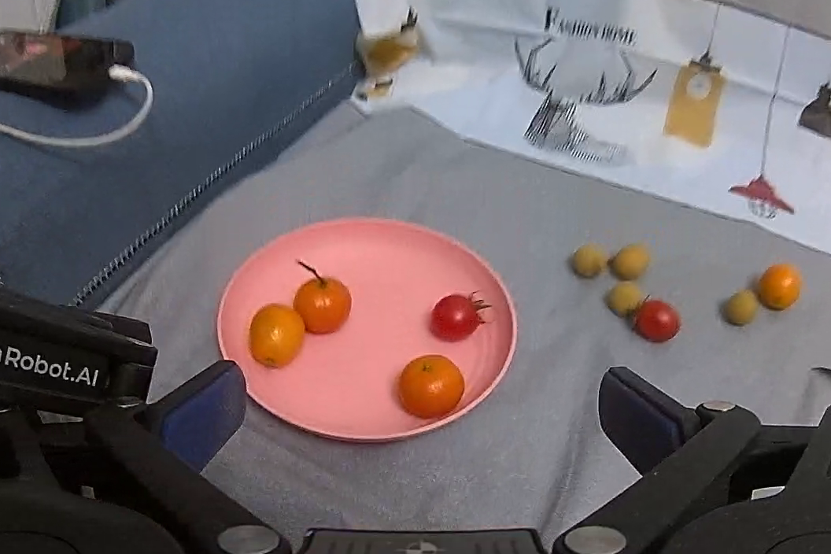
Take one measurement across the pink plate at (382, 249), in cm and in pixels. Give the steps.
Actual span ≈ 19.8 cm
Edges: (216, 330), (516, 330)
Span in the image = 516 - 216 = 300 px
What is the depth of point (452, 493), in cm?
31.0
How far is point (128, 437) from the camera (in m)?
0.077
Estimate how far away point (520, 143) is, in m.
0.621
